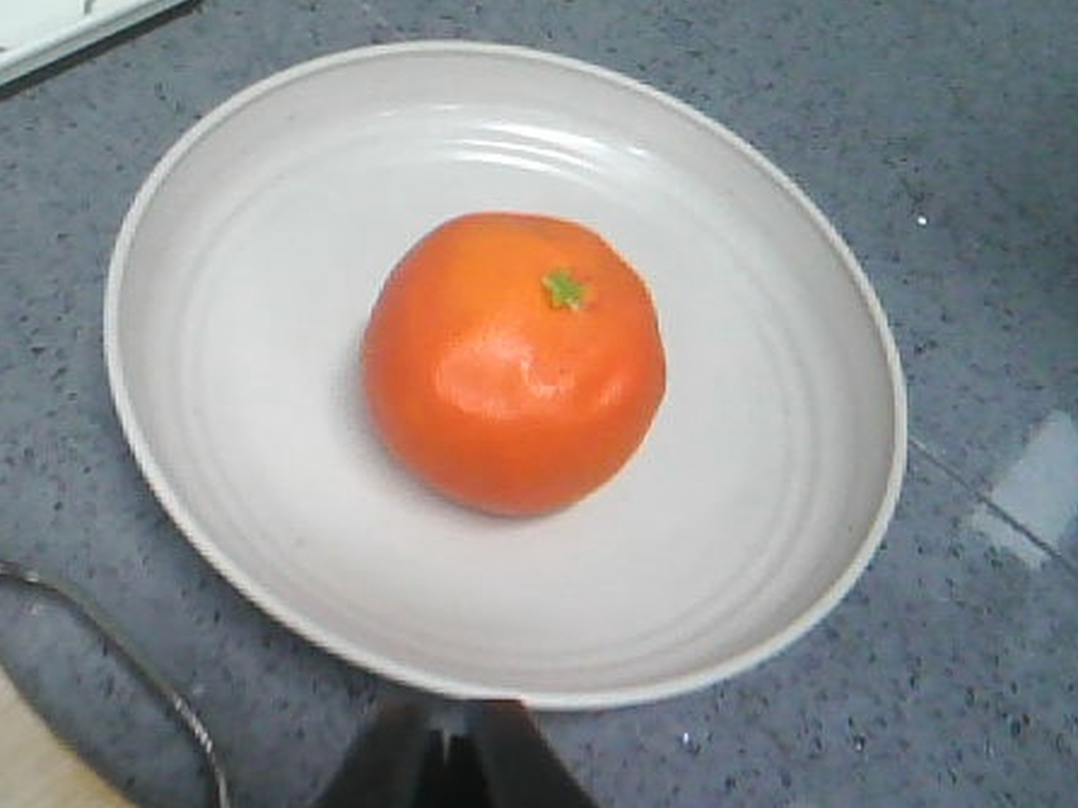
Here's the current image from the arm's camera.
the plate seen at (264, 235) measured width: 195 millimeters
the orange seen at (510, 341) aperture needed: 68 millimeters
closer one (the plate seen at (264, 235), the orange seen at (510, 341)): The orange
